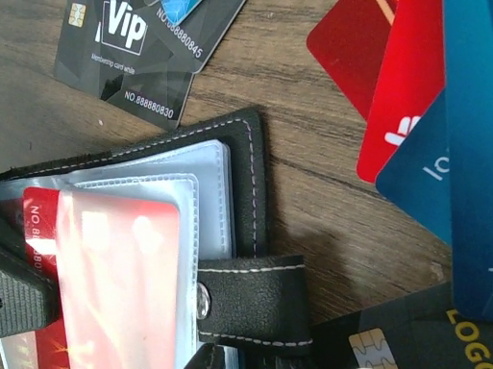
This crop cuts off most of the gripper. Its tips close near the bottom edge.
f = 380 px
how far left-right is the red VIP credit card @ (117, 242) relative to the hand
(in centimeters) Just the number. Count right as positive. -3.7
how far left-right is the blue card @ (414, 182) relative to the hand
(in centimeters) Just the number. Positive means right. 3.4
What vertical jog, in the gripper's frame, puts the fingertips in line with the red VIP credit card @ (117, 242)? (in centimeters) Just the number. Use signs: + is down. -2.4
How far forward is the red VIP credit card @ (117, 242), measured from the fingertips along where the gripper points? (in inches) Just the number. 0.9
